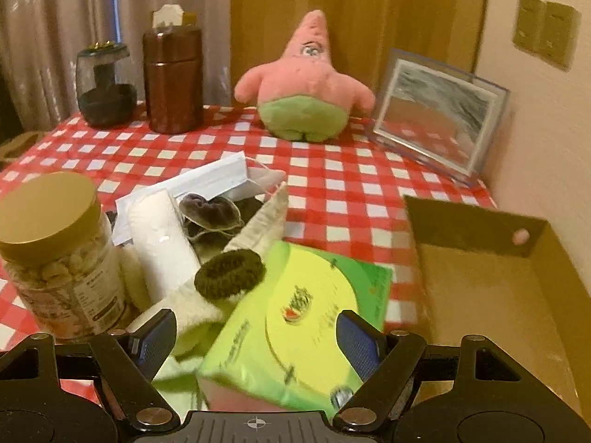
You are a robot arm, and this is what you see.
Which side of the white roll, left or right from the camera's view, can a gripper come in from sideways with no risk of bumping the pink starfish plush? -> Left
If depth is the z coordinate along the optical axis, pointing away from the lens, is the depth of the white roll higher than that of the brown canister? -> No
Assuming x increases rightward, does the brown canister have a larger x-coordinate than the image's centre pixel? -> No
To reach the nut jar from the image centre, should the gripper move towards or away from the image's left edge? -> Towards
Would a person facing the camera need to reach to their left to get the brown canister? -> No
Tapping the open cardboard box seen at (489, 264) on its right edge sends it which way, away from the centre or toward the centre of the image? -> Toward the centre
